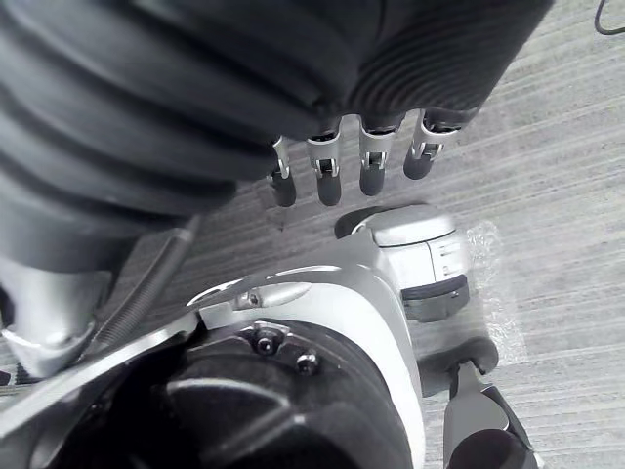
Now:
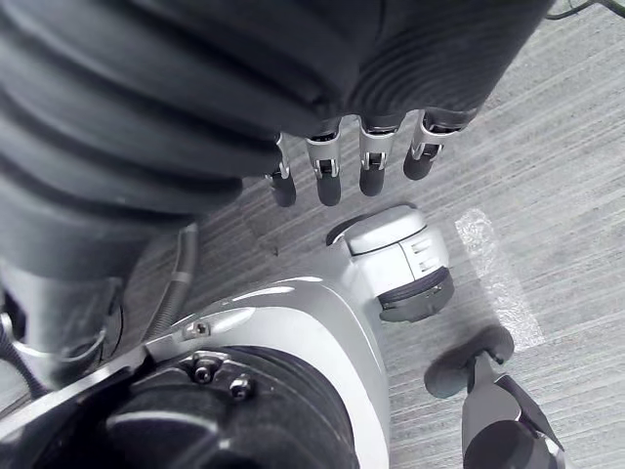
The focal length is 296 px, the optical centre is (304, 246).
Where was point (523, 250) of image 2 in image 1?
[527, 270]
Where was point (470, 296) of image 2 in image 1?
[465, 306]
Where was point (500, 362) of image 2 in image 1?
[482, 373]
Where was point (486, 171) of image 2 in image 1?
[508, 186]
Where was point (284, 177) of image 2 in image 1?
on the gripper
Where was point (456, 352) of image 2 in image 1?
[440, 356]
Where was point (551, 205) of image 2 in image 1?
[563, 231]
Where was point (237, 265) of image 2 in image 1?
[240, 235]
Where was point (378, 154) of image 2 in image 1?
on the gripper
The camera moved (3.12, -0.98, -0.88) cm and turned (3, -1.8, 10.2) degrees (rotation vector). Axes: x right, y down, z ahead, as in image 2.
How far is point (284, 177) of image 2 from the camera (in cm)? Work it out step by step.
Same point in image 1: it moves with the camera, so can't triangulate
Depth by eye ≈ 18.3 cm
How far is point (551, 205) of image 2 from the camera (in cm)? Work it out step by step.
Same point in image 1: (563, 231)
Lens distortion: small
Corrected for the turn = (563, 231) rotated by (-3, 1.8, -10.2) degrees = (573, 199)
Disparity in x = 573 − 551 = 22 px
Pixels from centre = 573 − 304 = 269 px
Depth = (focal length × move right − pixels from centre × move ahead) ÷ disparity = (296 × 3.12 − 269 × (-0.88)) ÷ 22 = (923.52 − (-236.72)) ÷ 22 = 1160.24 ÷ 22 = 52.7 cm
